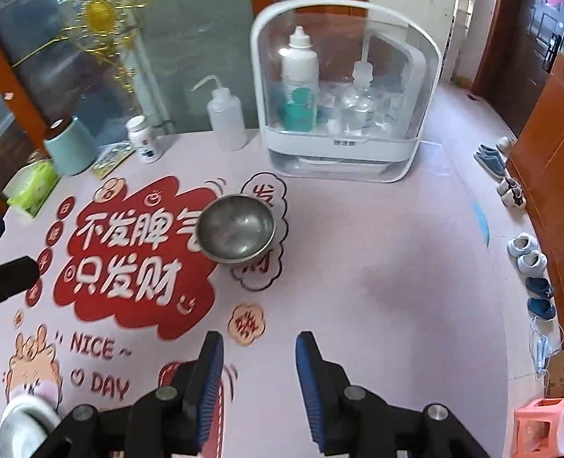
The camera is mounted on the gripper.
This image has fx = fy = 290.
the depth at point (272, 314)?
14.3 inches.
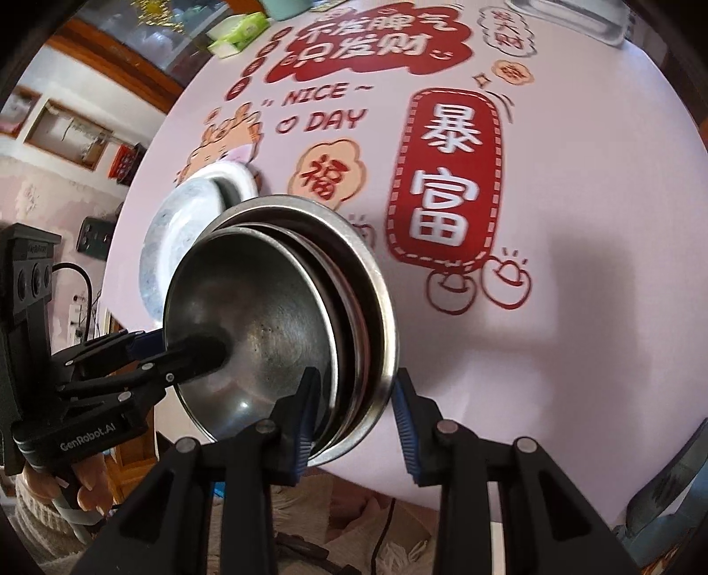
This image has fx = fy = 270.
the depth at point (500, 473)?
2.5 inches.
